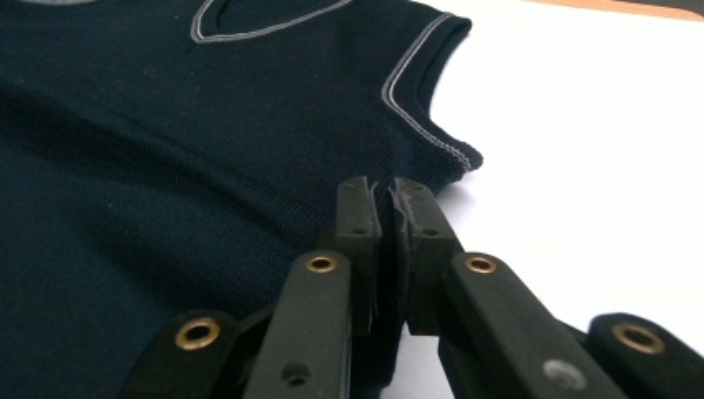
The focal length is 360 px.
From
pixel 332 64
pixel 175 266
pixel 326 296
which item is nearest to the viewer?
pixel 326 296

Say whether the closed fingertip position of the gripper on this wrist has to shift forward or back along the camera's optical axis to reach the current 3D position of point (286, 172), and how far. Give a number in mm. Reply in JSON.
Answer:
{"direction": "forward", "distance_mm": 75}

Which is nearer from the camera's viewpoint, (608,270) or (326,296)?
(326,296)

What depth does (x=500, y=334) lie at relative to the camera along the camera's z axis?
54 millimetres

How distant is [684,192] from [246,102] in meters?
0.254

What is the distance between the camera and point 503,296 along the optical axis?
62mm

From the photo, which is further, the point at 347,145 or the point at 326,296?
the point at 347,145

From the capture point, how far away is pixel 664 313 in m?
0.146

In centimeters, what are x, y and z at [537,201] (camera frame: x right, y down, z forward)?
(9.5, 0.1, 18.5)

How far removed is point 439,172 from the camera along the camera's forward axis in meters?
0.179

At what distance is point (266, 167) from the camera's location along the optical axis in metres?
0.191

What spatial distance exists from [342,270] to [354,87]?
19.1 centimetres

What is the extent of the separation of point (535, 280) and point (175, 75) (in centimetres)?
26.5

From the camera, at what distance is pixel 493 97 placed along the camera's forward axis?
0.802 feet

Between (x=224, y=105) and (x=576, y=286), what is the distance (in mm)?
220

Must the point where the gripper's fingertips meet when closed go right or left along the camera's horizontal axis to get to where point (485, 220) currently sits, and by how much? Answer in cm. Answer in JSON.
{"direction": "right", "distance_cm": 5.7}

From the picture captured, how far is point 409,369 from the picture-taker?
0.403ft

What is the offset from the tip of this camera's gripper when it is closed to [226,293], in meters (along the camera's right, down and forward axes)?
(-0.056, 0.029, 0.023)

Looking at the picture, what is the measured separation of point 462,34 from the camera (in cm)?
29.2

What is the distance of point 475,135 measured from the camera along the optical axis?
22.0cm

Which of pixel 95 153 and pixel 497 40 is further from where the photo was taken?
pixel 497 40

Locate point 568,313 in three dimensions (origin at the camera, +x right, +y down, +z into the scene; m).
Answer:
(0.088, 0.046, 0.145)

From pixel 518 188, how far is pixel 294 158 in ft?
0.396

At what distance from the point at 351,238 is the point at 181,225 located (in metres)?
0.115

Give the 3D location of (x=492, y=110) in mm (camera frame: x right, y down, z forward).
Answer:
(92, -58, 235)

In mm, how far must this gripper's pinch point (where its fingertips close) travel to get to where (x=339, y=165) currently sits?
82

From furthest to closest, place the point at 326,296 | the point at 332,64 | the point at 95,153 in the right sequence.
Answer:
1. the point at 332,64
2. the point at 95,153
3. the point at 326,296
